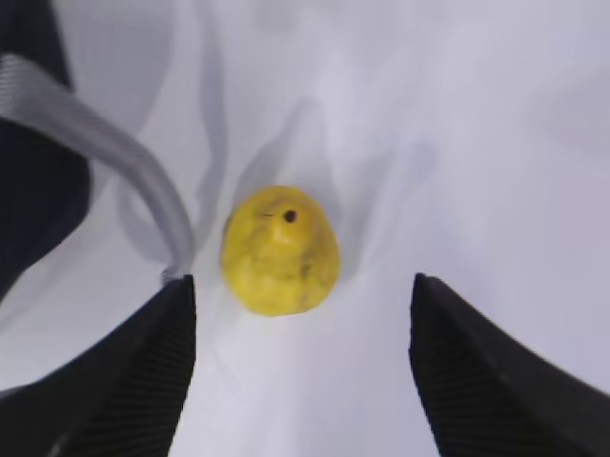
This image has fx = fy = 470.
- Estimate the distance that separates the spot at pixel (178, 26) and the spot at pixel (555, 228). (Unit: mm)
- 282 millimeters
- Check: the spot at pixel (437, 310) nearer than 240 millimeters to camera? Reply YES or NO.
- YES
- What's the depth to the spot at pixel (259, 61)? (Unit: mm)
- 319 millimeters
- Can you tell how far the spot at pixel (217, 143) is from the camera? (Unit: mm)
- 317 millimeters
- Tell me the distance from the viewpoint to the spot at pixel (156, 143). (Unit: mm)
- 322 millimeters
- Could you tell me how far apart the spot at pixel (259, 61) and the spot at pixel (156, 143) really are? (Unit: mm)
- 90 millimeters
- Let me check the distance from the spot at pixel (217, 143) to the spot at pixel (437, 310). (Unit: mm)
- 244 millimeters
